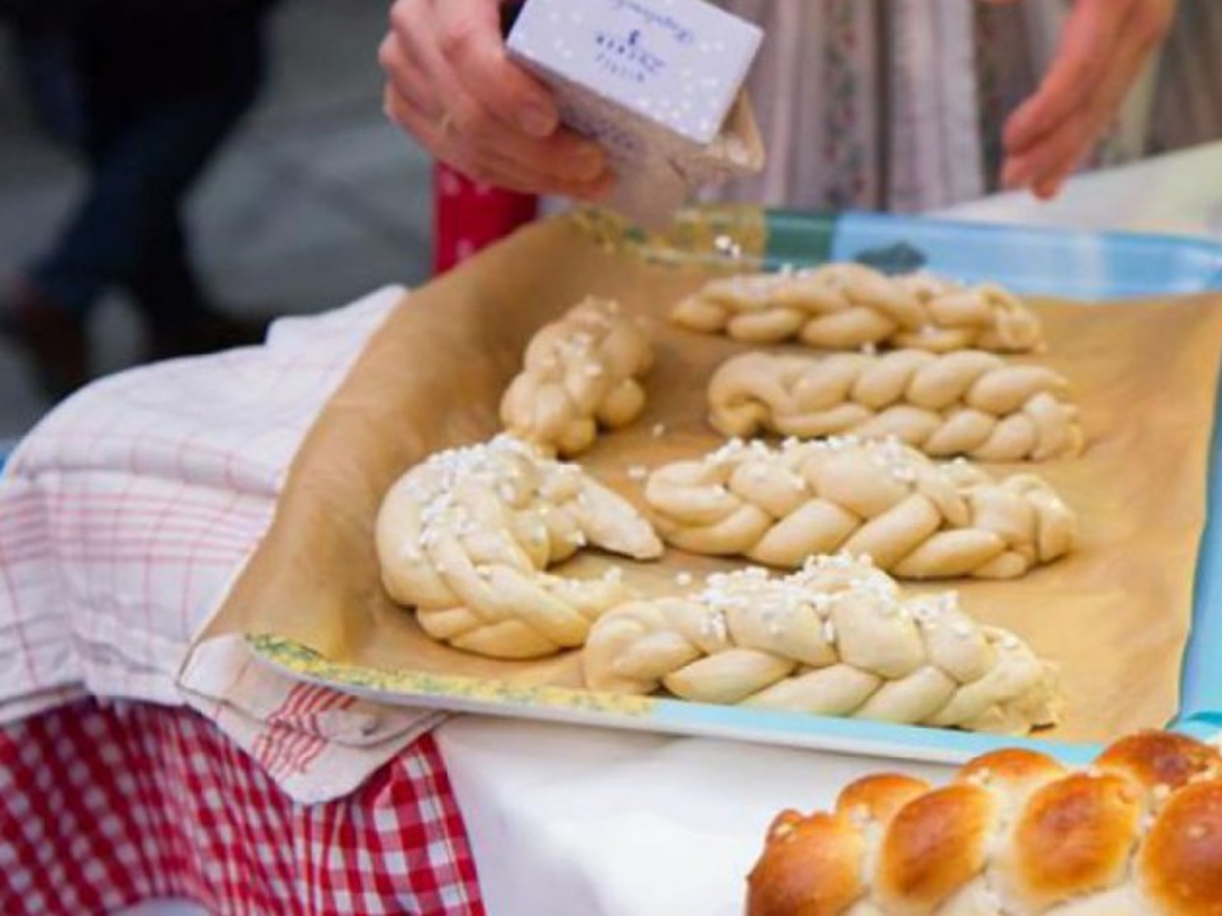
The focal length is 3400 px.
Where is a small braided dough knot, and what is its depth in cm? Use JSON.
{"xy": [824, 649], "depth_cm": 113.8}
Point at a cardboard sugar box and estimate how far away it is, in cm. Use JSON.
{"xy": [643, 76], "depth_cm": 121.5}
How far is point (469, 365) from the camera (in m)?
1.36
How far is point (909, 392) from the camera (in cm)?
134.6
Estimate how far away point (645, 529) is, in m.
1.25
